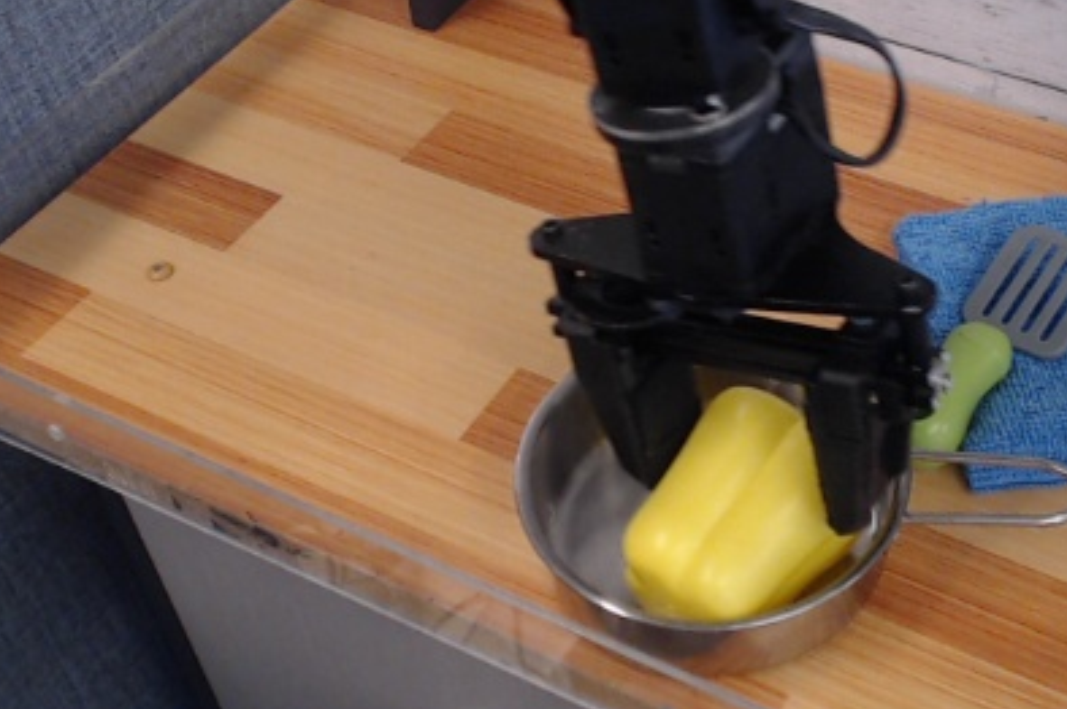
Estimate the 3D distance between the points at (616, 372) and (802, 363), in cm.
4.8
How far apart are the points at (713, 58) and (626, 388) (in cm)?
9.9
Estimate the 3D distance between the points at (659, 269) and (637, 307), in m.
0.031
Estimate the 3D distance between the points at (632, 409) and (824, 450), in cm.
5.4
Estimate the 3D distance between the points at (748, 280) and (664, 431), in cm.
7.1
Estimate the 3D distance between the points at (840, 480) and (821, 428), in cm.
1.5
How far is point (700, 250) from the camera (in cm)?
35.3
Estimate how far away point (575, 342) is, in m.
0.388
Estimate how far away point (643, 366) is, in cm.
39.8
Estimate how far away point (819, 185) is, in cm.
37.5
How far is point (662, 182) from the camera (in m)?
0.346
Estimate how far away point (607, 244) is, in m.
0.383
